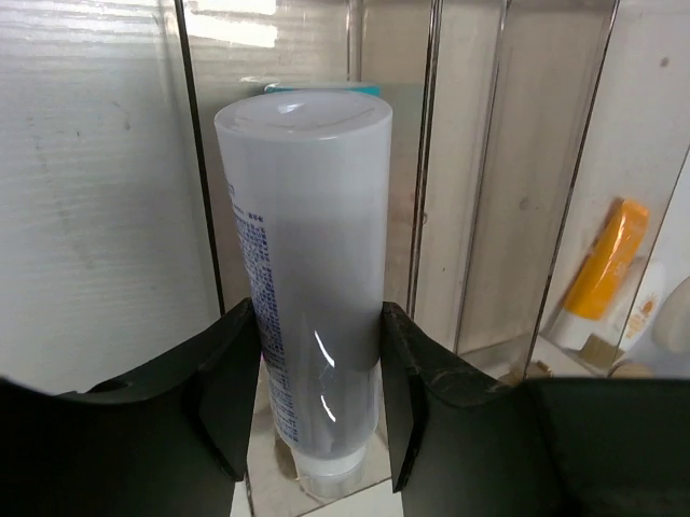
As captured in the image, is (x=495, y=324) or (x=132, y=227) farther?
(x=495, y=324)

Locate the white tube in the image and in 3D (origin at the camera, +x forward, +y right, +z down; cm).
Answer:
(306, 248), at (10.3, -0.7, -0.3)

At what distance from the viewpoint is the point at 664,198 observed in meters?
0.32

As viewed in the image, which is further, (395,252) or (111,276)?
(395,252)

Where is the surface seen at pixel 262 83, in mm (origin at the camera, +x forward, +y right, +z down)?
(176, -31, -75)

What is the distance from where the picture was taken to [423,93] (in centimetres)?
20.5

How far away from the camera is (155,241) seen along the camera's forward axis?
7.38 inches

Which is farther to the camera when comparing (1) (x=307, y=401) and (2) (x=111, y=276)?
(2) (x=111, y=276)

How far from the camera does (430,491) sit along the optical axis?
0.07 m

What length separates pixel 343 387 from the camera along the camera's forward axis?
135mm

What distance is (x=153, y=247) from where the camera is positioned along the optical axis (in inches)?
7.40

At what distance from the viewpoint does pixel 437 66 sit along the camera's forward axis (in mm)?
202

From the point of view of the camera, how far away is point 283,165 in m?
0.09

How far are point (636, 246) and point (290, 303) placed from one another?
0.30 meters

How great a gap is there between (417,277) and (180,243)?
0.446ft

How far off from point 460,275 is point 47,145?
0.22 metres

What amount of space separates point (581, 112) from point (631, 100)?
42 mm

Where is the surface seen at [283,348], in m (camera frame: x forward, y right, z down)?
(0.128, -0.016, 0.026)
